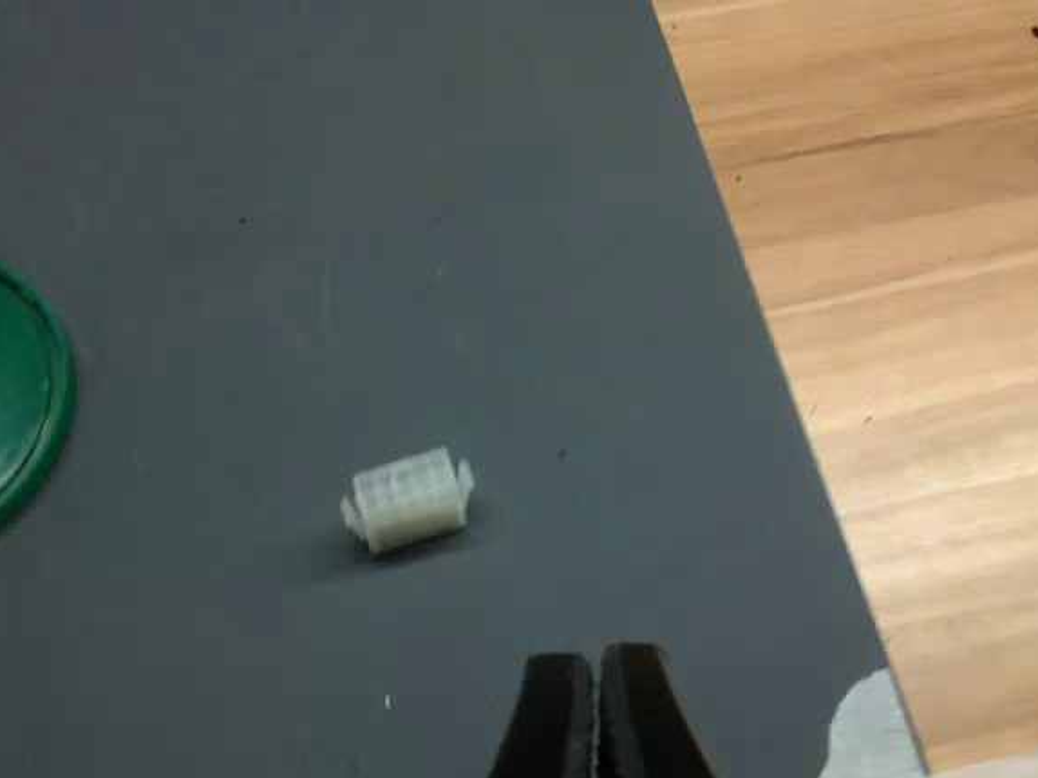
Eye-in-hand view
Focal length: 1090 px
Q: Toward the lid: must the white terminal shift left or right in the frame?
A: Left.
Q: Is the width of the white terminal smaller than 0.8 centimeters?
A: No.
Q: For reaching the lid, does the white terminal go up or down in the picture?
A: Up.
